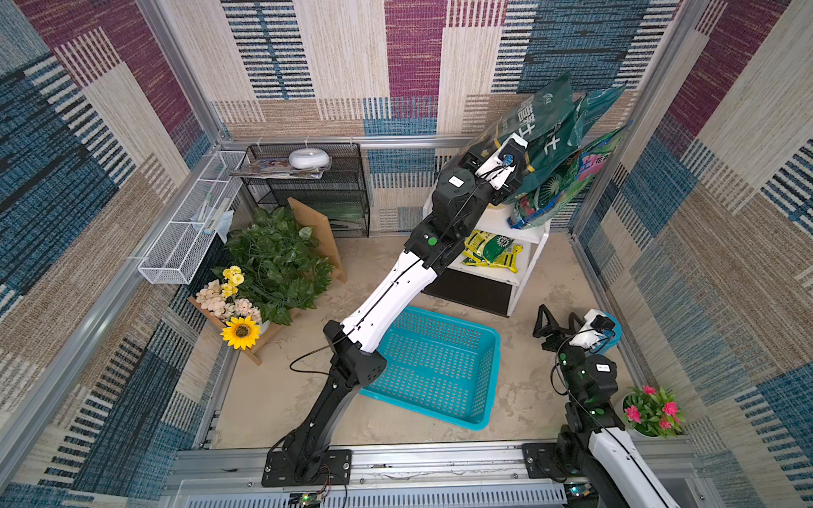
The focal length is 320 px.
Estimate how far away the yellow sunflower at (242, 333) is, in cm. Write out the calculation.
Edges: (230, 321), (254, 345)
Real span: about 7.3 cm
Apparent span = sqrt((254 - 230)^2 + (345 - 321)^2) = 34 px
Distance from the camera = focal length * real span / apparent span = 320 * 7.3 / 34 = 68.7 cm
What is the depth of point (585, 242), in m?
1.213
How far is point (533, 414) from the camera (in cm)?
82.5
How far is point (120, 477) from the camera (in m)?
0.625
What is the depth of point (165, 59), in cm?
75.8
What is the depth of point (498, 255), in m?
0.867
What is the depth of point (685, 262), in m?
0.776
